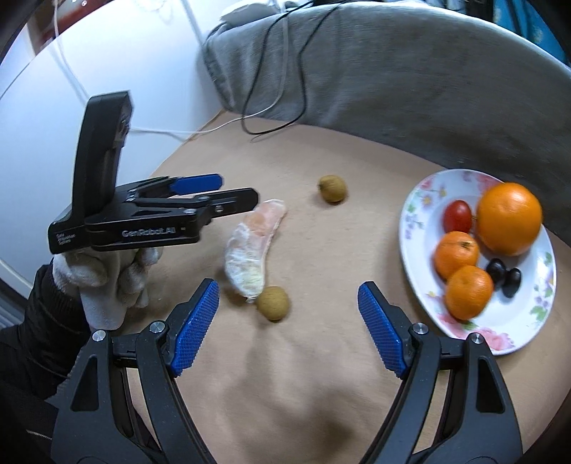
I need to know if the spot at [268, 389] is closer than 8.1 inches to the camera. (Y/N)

Y.

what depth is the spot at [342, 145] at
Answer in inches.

The spot at [342, 145] sits about 11 inches away.

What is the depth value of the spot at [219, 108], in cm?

43 centimetres or so.

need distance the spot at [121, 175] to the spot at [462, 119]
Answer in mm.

535 millimetres

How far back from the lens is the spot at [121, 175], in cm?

Approximately 33 centimetres.

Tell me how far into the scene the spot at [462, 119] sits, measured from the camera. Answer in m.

It's about 0.15 metres away.

